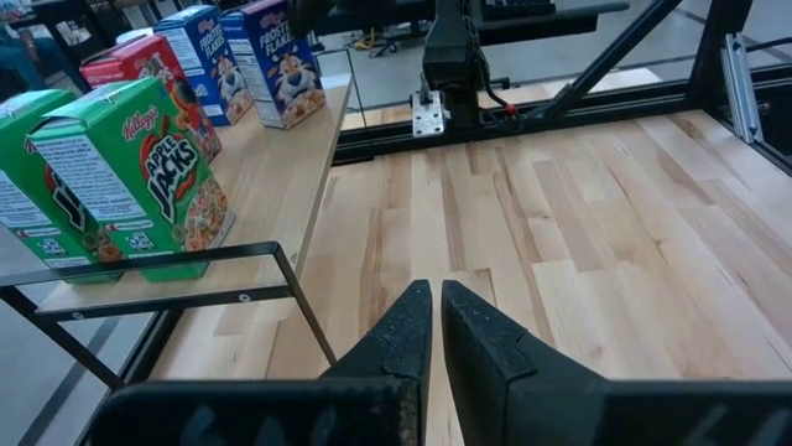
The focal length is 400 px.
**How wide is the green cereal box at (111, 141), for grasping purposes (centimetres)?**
It's about 8.0 centimetres across.

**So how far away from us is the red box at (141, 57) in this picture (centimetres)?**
34.4 centimetres.

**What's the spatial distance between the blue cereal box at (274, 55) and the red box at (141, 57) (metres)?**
Close to 0.122 metres.

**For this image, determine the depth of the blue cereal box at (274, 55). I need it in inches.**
I'd say 16.4 inches.

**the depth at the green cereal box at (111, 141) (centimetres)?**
The camera is 22.1 centimetres from the green cereal box at (111, 141).

